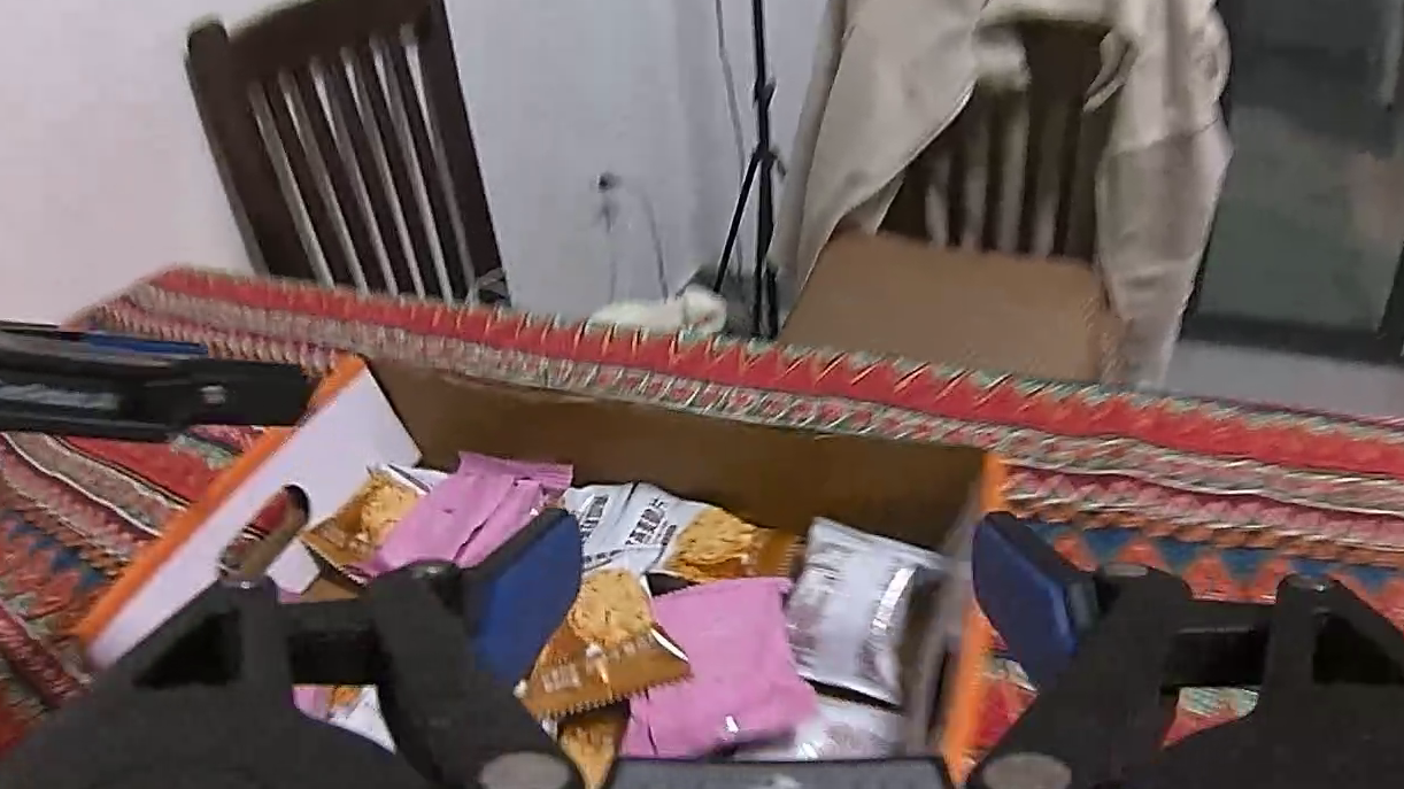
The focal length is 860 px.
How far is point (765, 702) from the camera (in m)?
0.28
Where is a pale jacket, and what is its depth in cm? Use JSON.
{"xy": [927, 1], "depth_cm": 100.5}
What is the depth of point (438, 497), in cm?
36.7
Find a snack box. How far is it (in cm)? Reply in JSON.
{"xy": [372, 410], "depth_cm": 41.4}
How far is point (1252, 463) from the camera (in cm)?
41.0
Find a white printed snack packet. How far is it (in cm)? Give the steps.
Pixel: (850, 597)
Edges: (792, 592), (904, 626)
Apparent size = √((904 − 792)² + (626 − 592)²) = 117 px
True size ≈ 4.7 cm
Distance from the camera = focal length × true size / apparent size = 860 × 4.7 / 117 = 34.5 cm
